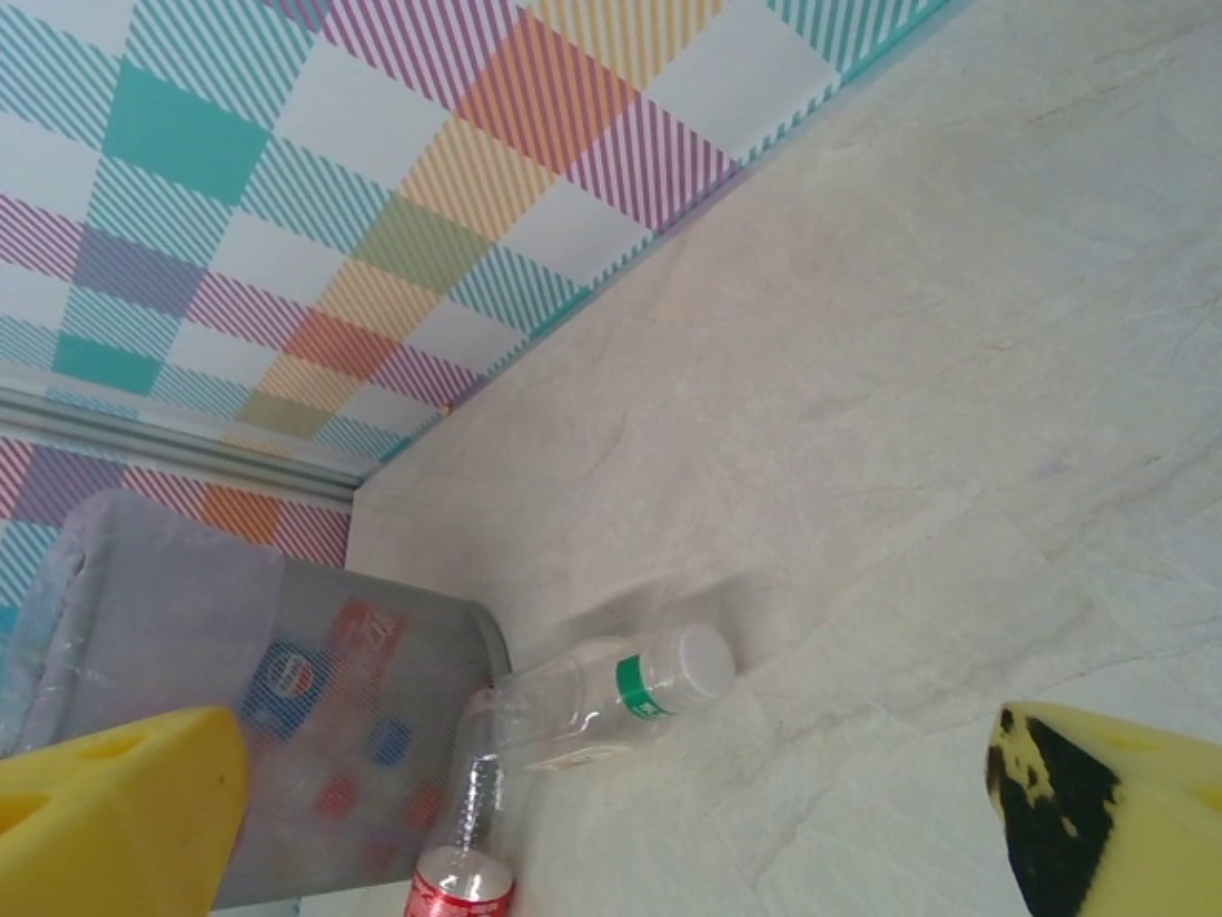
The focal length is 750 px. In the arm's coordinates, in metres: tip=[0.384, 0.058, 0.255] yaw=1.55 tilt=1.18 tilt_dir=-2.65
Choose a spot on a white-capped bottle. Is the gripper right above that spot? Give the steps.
White-capped bottle: at (596, 702)
Spot straight below the gripper: (1215, 802)
Gap right in the image ≈ -0.245 m
Gap up in the image ≈ 0.059 m
Image right, in the arm's axes = (cos(yaw), sin(yaw)) = (cos(1.55), sin(1.55)) = (0.021, 1.000)
Image up, in the arm's axes = (-sin(yaw), cos(yaw)) = (-1.000, 0.021)
Move = gap right * image right + gap up * image up = -0.245 * (0.021, 1.000) + 0.059 * (-1.000, 0.021) = (-0.064, -0.244) m
New position = tip + move = (0.384, 0.058) + (-0.064, -0.244) = (0.320, -0.186) m
Distance to move = sqrt((-0.064)^2 + (-0.244)^2) = 0.252 m
Lined up (within 0.02 m)? 0.252 >= 0.02, so no
